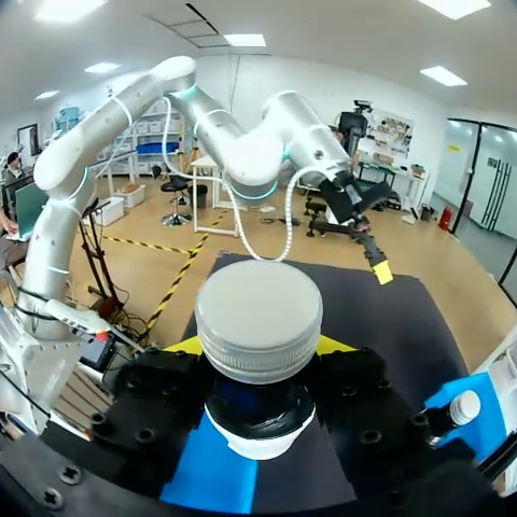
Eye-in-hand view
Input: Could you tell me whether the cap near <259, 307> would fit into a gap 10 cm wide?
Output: Yes
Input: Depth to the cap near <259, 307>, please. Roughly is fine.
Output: Roughly 7 cm
